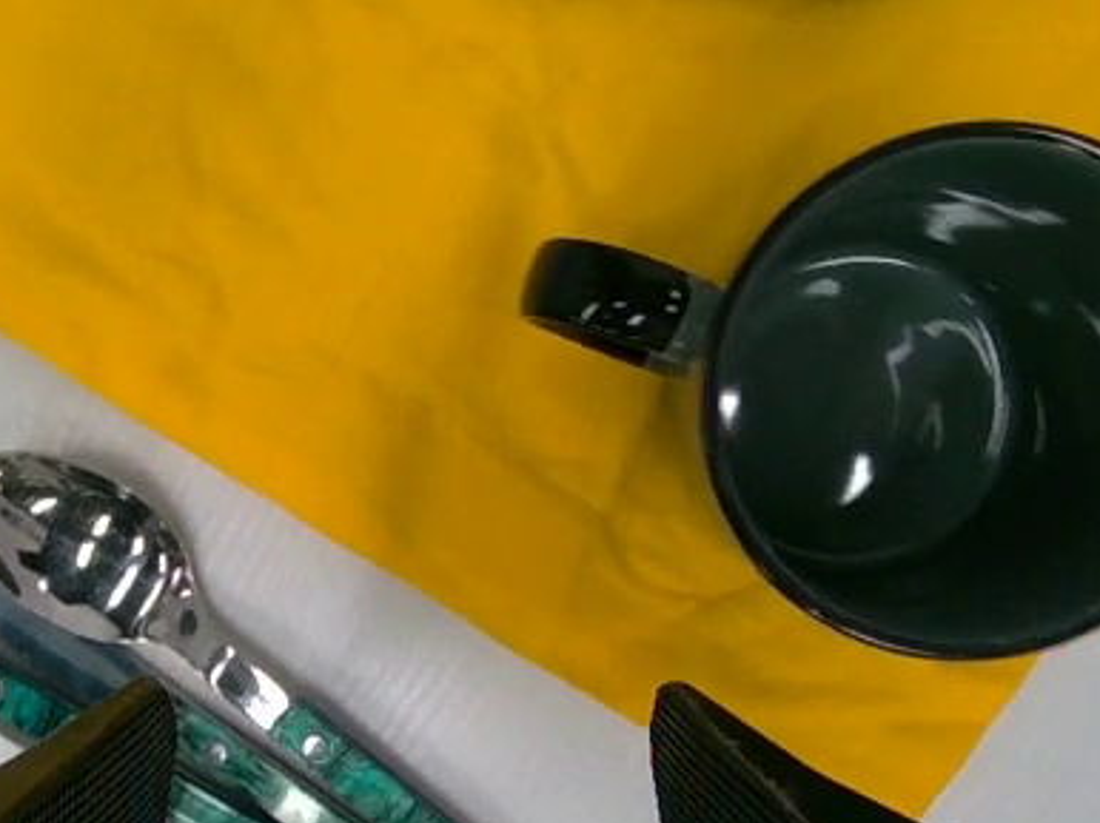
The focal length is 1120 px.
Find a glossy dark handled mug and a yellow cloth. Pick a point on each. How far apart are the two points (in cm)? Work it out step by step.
Glossy dark handled mug: pixel (976, 365), depth: about 24.9 cm
Yellow cloth: pixel (240, 146), depth: about 27.2 cm
Offset across the image: about 17.8 cm
Depth offset = 27.2 - 24.9 = 2.3 cm
Straight-line distance = sqrt(offset across the image^2 + depth offset^2) = sqrt(17.8^2 + 2.3^2) = 17.9 cm
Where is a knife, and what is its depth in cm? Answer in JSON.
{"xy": [75, 667], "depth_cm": 29.6}
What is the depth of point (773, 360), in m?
0.255
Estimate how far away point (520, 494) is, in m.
0.275
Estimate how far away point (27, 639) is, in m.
0.296
